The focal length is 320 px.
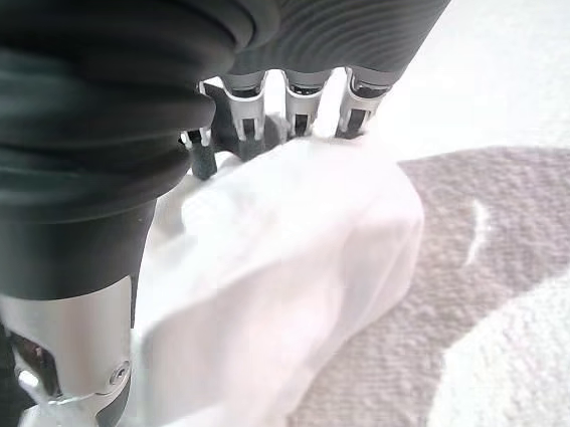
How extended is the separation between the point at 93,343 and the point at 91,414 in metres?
0.023

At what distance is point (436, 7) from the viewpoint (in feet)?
0.240

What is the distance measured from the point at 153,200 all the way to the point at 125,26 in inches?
1.16

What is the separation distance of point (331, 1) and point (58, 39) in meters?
0.050

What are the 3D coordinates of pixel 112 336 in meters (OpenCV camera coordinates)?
(-0.038, 0.027, 0.068)

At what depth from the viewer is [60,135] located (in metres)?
0.043

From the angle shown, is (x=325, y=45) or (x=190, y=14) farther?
(x=325, y=45)

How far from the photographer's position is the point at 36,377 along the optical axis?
0.064 metres

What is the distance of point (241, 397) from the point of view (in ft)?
0.340

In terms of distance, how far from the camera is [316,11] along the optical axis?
6.8 cm

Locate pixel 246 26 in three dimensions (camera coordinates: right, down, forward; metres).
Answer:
(-0.007, -0.033, 0.057)

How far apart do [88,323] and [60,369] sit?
0.045 feet

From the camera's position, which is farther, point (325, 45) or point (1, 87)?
point (325, 45)

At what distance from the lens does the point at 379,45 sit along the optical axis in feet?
0.268

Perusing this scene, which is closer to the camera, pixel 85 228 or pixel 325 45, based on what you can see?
pixel 85 228

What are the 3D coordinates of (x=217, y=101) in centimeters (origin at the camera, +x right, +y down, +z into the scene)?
(-2.9, -4.8, 13.7)

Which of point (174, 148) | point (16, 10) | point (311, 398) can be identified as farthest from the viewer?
point (311, 398)

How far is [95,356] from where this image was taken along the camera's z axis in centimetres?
6.7

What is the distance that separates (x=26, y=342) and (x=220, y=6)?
0.234 feet

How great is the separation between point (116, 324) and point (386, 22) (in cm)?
8.9

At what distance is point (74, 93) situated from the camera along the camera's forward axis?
41 mm

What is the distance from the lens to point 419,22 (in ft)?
0.249

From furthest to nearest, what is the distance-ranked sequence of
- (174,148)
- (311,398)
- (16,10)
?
(311,398) → (174,148) → (16,10)
